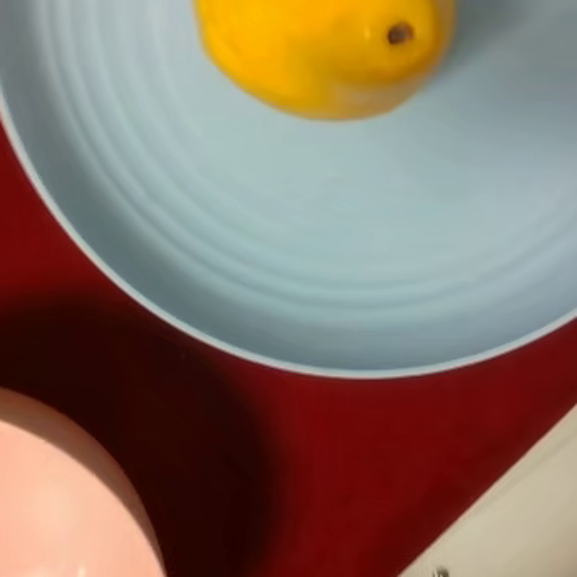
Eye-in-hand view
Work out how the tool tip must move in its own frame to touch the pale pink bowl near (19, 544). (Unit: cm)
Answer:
Approximately 8.8 cm to the left, 15.5 cm down and 18.6 cm forward.
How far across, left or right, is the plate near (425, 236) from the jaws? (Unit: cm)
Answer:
Best guess: 4.9 cm to the right.
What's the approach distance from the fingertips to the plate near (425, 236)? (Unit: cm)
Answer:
About 20.2 cm.
